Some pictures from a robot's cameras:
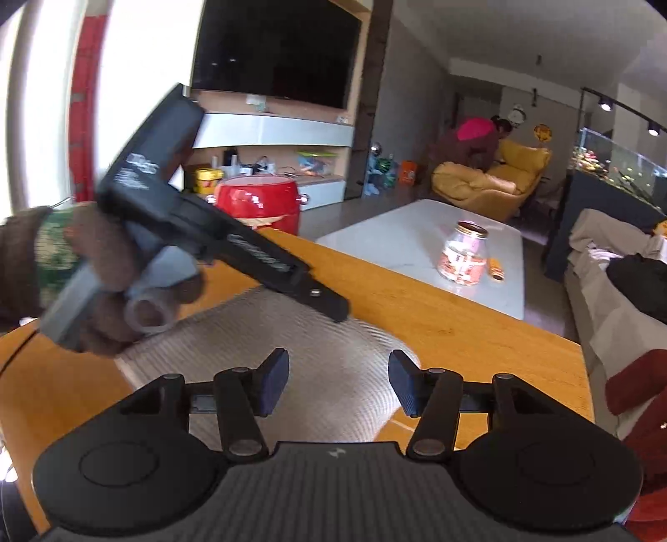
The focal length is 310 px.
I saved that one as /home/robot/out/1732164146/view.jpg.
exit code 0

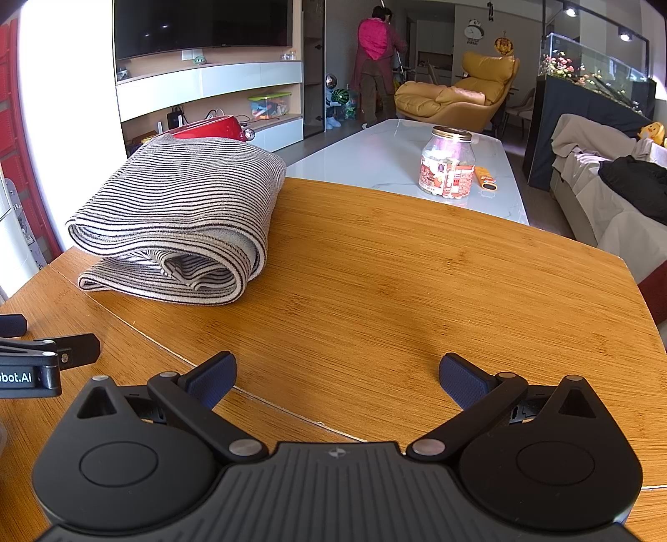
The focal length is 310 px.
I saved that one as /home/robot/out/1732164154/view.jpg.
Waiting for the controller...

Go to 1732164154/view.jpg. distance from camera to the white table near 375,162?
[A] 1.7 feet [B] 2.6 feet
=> [B]
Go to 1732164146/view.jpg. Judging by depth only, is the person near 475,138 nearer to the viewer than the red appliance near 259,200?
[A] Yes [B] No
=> [B]
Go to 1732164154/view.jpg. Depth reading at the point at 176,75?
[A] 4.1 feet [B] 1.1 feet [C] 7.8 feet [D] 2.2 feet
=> [A]
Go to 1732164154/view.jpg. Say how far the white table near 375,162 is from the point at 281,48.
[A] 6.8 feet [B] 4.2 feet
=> [A]
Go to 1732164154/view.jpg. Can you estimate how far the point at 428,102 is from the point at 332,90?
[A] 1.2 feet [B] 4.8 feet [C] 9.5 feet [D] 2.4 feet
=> [B]
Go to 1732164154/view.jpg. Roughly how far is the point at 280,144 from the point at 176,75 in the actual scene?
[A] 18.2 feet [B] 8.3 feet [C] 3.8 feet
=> [C]
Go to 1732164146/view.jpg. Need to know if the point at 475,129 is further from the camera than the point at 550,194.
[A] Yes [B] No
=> [B]
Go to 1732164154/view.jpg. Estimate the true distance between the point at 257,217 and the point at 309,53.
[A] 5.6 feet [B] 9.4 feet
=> [B]
